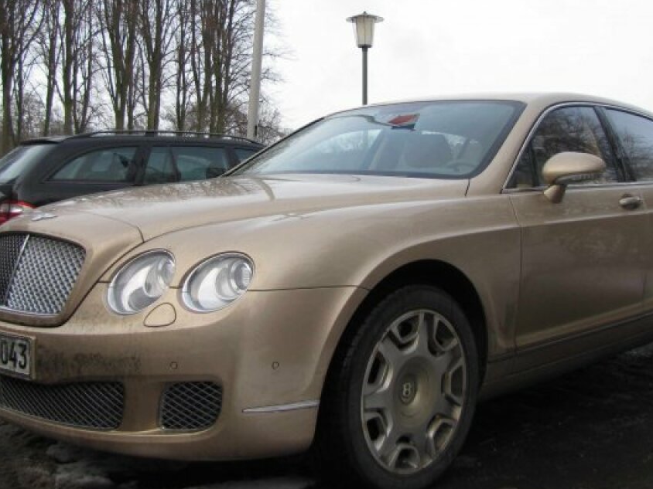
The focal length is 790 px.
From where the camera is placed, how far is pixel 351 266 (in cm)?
257

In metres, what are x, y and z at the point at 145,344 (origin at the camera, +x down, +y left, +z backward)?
(0.30, 0.55, -2.40)

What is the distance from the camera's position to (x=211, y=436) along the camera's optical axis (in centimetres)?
242

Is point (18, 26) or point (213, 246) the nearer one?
point (213, 246)

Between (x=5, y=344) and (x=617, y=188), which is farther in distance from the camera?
(x=617, y=188)

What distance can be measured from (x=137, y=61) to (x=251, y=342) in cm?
3251

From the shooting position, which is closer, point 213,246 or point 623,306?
point 213,246

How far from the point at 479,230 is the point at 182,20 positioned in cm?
3339

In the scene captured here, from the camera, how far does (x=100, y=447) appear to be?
2.53 meters

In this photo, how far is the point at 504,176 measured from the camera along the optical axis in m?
3.31

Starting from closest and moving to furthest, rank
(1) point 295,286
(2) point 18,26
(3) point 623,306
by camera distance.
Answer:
(1) point 295,286, (3) point 623,306, (2) point 18,26

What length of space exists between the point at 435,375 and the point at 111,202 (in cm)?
140

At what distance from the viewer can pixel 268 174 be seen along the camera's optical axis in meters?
3.81

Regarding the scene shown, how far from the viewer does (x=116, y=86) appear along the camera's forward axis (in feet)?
106

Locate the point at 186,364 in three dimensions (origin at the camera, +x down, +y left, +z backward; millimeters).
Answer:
(359, 420, -2379)

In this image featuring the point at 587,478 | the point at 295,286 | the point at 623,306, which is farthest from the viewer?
the point at 623,306

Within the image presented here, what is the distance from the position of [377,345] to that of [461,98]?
177 cm

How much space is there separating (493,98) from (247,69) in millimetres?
32488

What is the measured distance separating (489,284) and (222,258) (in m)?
1.11

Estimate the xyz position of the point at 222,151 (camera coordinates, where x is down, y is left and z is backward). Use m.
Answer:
(-1.00, 1.11, -8.35)

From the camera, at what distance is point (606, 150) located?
407cm

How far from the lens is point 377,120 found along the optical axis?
13.3 ft

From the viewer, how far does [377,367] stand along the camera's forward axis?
8.86 feet
